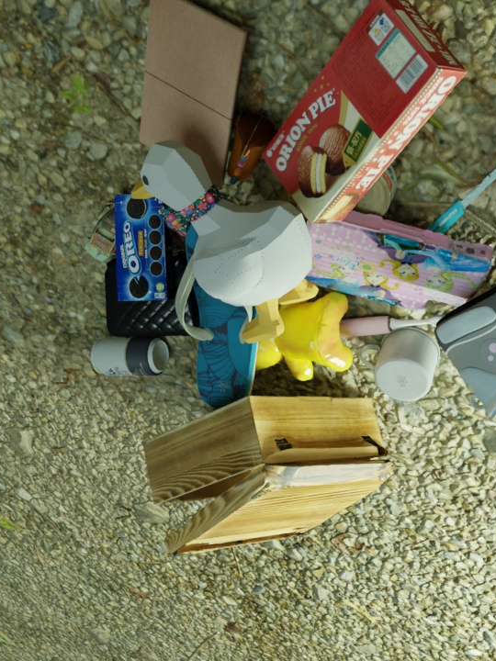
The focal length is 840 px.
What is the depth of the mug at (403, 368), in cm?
118.0
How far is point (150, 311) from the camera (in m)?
1.188
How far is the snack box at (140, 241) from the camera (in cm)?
117.2
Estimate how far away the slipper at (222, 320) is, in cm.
113.5
